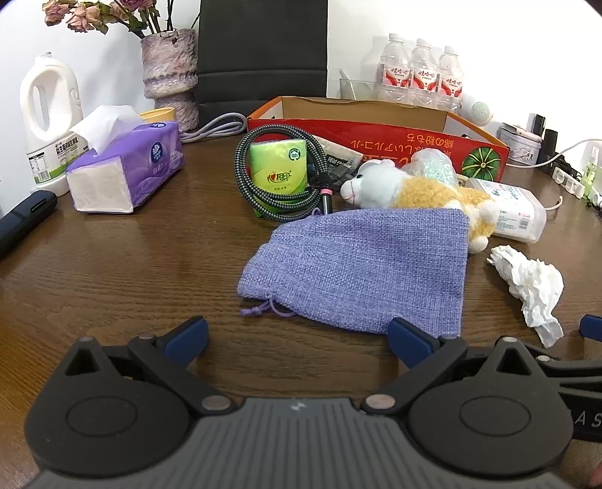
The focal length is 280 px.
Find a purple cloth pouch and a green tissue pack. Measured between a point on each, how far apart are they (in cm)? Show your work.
Purple cloth pouch: pixel (361, 271), depth ≈ 17.6 cm
Green tissue pack: pixel (278, 169), depth ≈ 23.6 cm
Offset across the image ≈ 10.1 cm
Depth offset = 23.6 - 17.6 = 6.0 cm
Straight-line distance = sqrt(offset across the image^2 + depth offset^2) = sqrt(10.1^2 + 6.0^2) = 11.7 cm
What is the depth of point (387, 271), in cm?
17.2
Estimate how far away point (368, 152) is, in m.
0.299
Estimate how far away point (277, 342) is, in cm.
15.4
